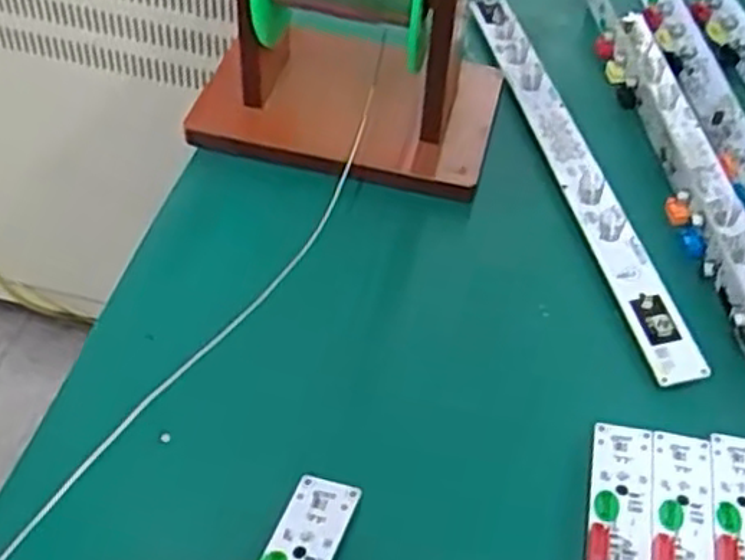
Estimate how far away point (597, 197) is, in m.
0.43
